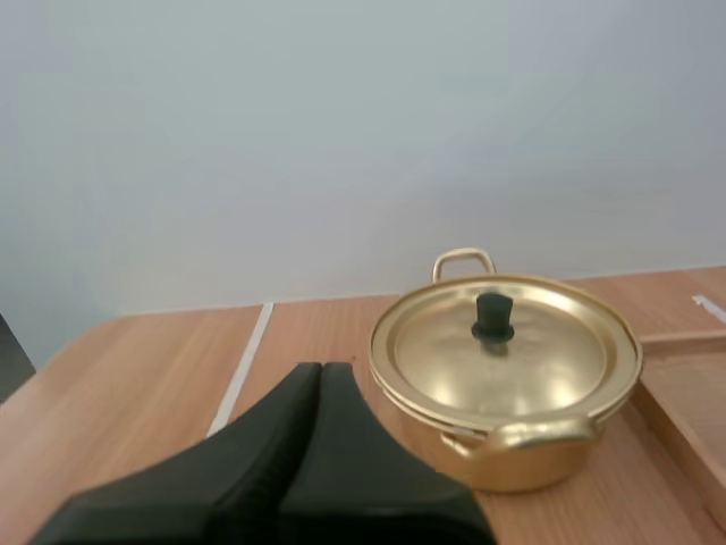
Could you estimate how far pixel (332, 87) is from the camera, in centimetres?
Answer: approx. 41.3 centimetres
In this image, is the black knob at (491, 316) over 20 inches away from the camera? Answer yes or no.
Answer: no
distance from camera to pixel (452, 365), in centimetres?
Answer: approx. 27.3 centimetres
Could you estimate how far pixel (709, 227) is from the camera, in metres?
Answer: approx. 0.469 metres
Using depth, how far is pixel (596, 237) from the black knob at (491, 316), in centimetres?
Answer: approx. 27.1 centimetres
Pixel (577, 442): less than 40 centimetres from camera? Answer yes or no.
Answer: yes
